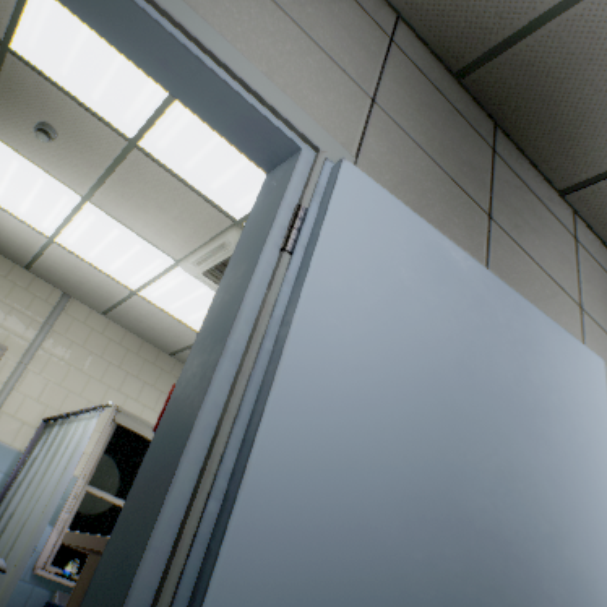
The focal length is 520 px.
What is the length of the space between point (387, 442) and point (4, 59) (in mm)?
3552

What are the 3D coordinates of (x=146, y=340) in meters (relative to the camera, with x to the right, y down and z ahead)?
(-1.98, 0.43, 6.47)

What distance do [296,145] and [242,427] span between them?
3.11ft

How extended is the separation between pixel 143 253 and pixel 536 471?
3958 millimetres

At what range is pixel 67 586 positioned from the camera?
535 cm

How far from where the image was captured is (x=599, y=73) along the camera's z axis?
97.3 inches

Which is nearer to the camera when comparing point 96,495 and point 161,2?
point 161,2

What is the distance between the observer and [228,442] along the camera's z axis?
120 centimetres

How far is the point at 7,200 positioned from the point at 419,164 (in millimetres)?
4138

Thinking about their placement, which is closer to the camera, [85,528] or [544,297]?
[544,297]

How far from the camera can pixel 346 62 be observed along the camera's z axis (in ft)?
6.69

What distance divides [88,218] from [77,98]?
1.39 metres

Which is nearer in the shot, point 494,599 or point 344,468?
point 344,468

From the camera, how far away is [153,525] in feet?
3.57

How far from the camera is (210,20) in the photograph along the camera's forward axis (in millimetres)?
1584

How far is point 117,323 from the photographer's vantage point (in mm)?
6302

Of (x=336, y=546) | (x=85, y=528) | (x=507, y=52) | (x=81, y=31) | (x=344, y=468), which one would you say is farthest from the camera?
(x=85, y=528)

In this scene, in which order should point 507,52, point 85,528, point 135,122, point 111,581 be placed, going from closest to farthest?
1. point 111,581
2. point 507,52
3. point 135,122
4. point 85,528

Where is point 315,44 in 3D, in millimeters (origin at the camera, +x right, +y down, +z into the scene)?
(43, -1008, 1933)

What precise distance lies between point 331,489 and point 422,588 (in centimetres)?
33

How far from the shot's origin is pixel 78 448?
408 cm

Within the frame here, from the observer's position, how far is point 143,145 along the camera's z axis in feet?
11.9

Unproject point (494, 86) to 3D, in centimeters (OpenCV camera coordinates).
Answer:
(98, -113, 264)
